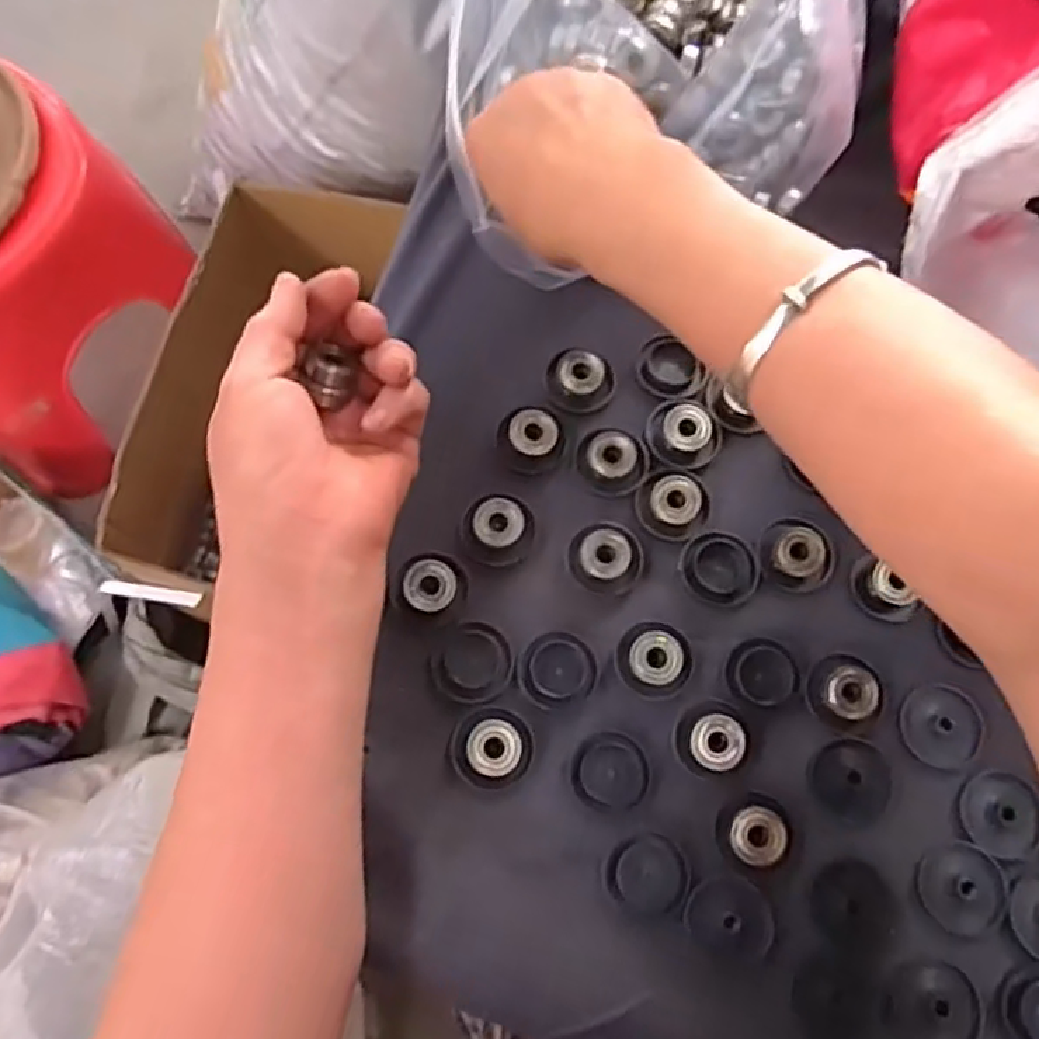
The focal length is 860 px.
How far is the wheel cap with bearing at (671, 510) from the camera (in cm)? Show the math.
Endpoints: (635, 505), (708, 505)
Real size ≈ 3.3 cm
Size in pixels = 708 − 635 = 73 px
Depth = focal length × real size ÷ size in pixels = 860 × 3.3 ÷ 73 = 38.9 cm
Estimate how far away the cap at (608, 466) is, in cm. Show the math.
Endpoints: (578, 462), (646, 462)
Real size ≈ 3.1 cm
Size in pixels = 646 − 578 = 68 px
Depth = focal length × real size ÷ size in pixels = 860 × 3.1 ÷ 68 = 39.2 cm
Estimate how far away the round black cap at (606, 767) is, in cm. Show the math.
Endpoints: (572, 773), (647, 773)
Real size ≈ 3.0 cm
Size in pixels = 647 − 572 = 75 px
Depth = focal length × real size ÷ size in pixels = 860 × 3.0 ÷ 75 = 34.4 cm
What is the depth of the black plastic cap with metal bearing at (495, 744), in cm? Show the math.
Endpoints: (448, 749), (532, 749)
Real size ≈ 3.4 cm
Size in pixels = 532 − 448 = 84 px
Depth = focal length × real size ÷ size in pixels = 860 × 3.4 ÷ 84 = 34.8 cm
